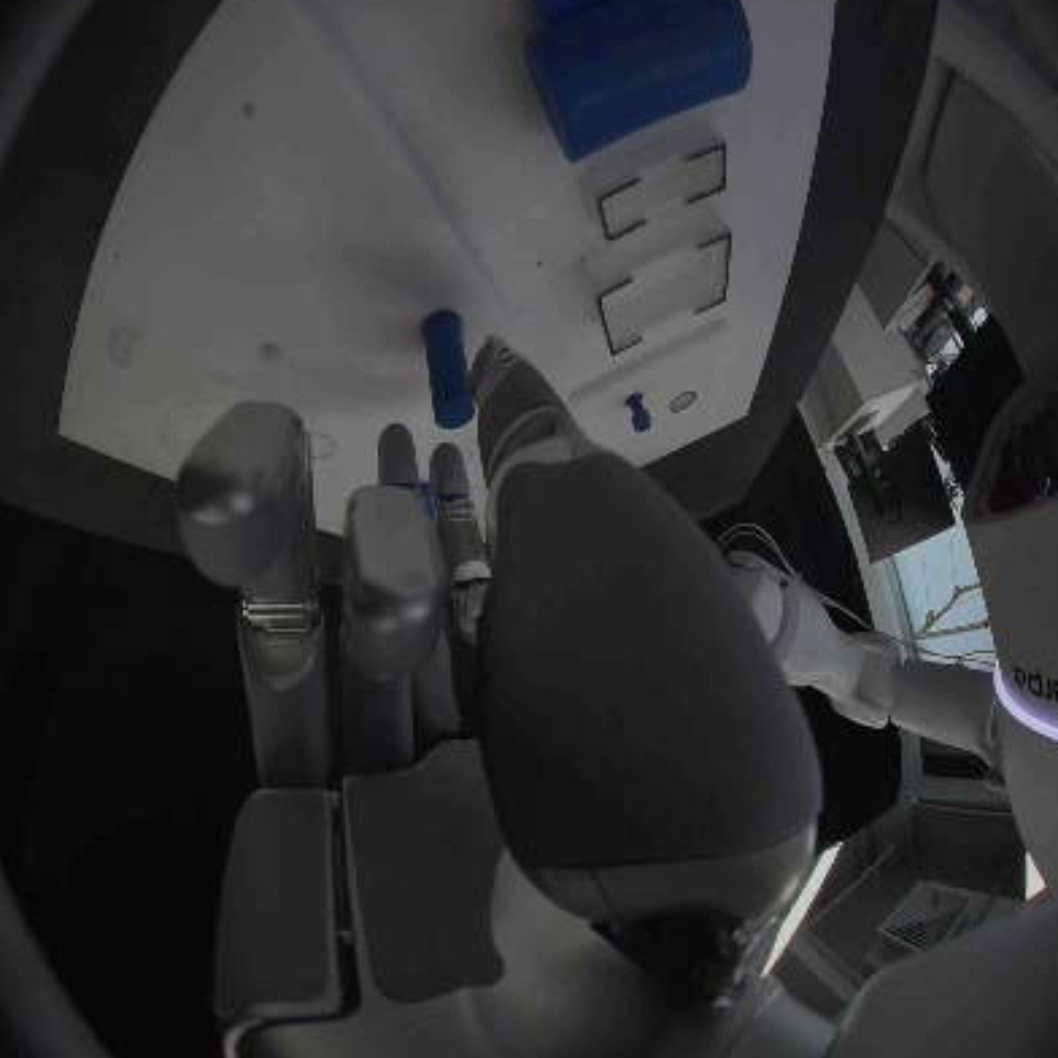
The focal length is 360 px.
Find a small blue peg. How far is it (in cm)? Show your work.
Location: (449, 365)
Endpoints: (439, 312), (455, 427)
Apparent size = √((455 − 439)² + (427 − 312)²) = 116 px
Real size ≈ 4.1 cm
Distance from the camera = focal length × real size ÷ apparent size = 360 × 4.1 ÷ 116 = 12.7 cm
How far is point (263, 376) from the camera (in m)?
0.128
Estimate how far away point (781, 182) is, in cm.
12.0
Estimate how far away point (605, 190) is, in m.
0.113
